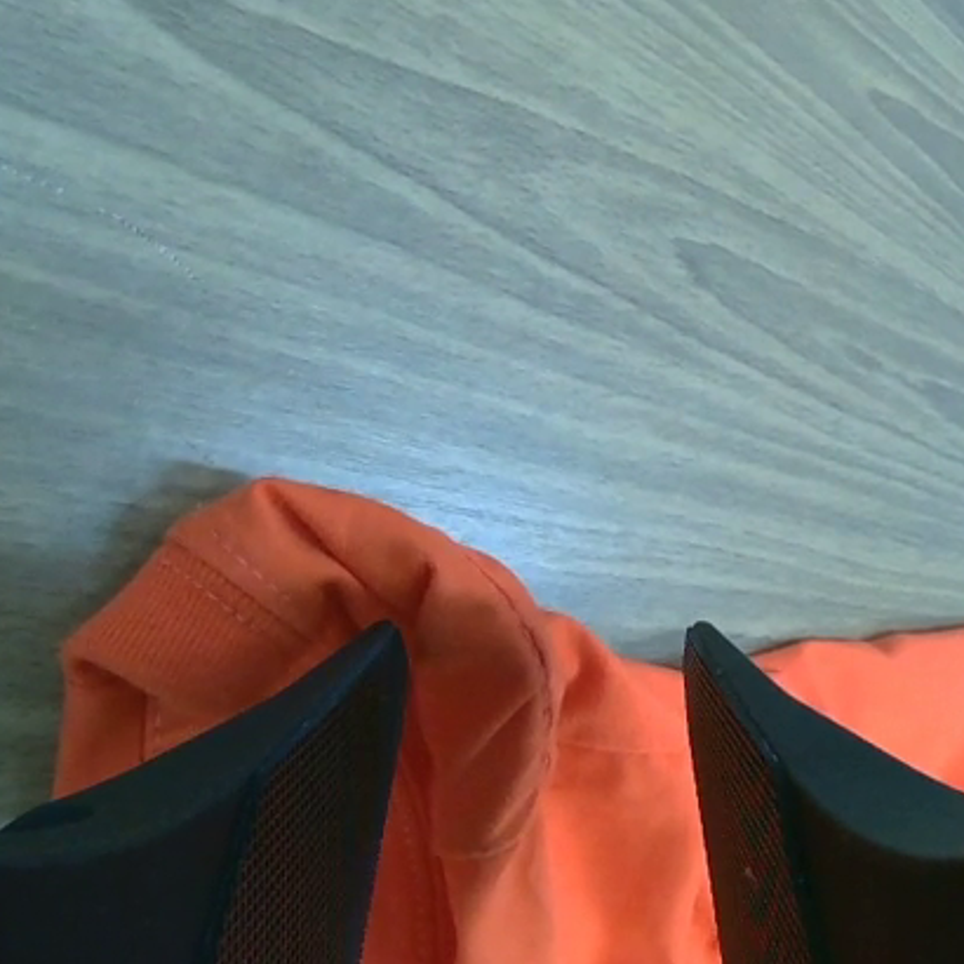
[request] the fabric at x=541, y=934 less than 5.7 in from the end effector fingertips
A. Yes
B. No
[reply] A
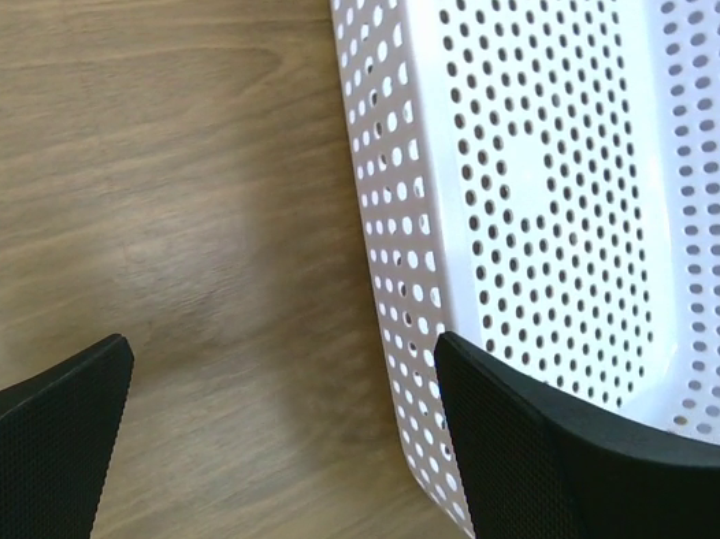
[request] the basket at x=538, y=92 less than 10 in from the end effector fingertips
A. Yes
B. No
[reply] A
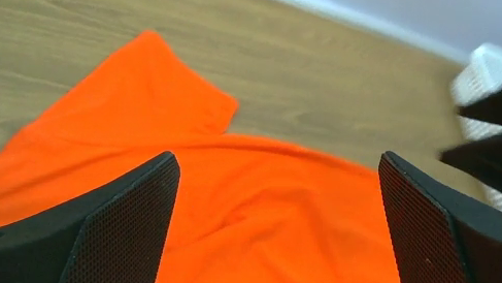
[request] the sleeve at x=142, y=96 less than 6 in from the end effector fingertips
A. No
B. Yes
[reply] A
